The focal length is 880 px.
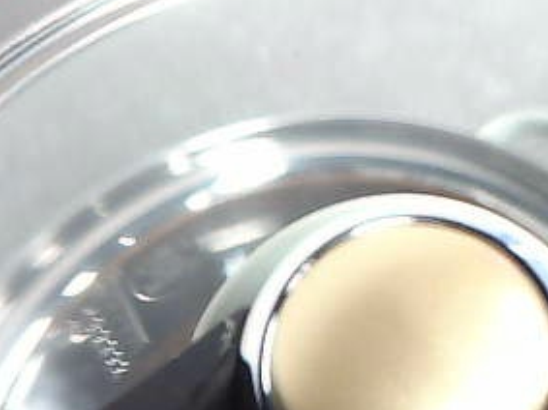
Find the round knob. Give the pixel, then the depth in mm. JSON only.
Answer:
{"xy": [413, 366], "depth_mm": 105}

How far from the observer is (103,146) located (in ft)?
1.515

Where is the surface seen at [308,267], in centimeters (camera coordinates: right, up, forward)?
(0.4, -0.8, 11.1)

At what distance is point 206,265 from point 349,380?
0.106 m

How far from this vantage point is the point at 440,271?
0.357ft

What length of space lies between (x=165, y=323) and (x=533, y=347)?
115 mm

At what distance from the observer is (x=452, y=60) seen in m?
0.498

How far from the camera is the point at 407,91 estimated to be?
49.7 cm

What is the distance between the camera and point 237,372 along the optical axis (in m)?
0.116

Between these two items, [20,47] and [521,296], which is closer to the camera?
[521,296]

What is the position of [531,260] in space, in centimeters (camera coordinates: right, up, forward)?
(3.3, -0.7, 10.9)

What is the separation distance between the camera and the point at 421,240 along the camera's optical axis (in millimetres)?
111

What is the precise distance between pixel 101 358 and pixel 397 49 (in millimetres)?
345

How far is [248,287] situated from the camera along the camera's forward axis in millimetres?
126

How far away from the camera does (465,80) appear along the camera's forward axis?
49.1 cm

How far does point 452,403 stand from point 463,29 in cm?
43.1
